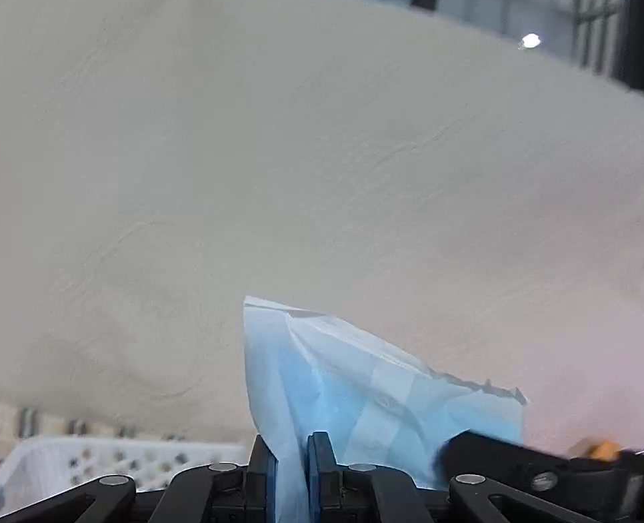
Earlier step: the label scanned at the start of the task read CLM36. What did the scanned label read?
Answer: The scanned label read CLM36.
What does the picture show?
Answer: A black gripper is at a thin, crinkled sheet-like item, with a big smooth pale surface behind it and a container with holes off to one side.
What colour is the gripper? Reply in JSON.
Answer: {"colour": "black"}
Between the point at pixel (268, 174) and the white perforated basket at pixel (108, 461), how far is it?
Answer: ~273 millimetres
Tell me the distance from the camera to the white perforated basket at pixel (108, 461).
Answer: It's 291 millimetres away.
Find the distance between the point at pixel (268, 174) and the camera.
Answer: Estimated at 436 millimetres.
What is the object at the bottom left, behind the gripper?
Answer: It is a white perforated basket.
